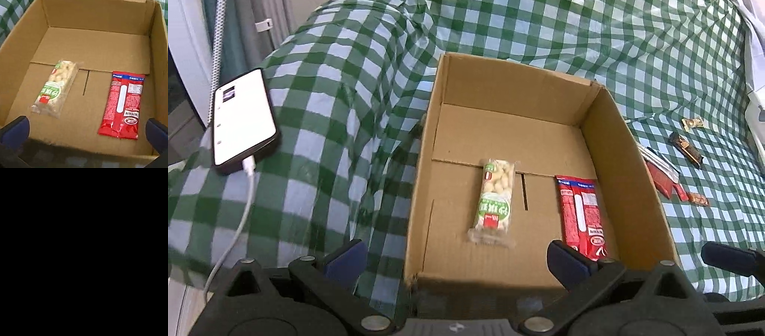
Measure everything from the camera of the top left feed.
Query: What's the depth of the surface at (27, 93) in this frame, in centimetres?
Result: approximately 38.5 centimetres
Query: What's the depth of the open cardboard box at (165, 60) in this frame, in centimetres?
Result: approximately 29.3 centimetres
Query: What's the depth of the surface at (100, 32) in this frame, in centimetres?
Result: approximately 48.4 centimetres
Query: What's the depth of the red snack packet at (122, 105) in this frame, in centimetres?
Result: approximately 34.0 centimetres
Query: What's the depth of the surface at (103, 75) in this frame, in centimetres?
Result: approximately 40.1 centimetres
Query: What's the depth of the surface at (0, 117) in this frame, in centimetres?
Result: approximately 33.3 centimetres
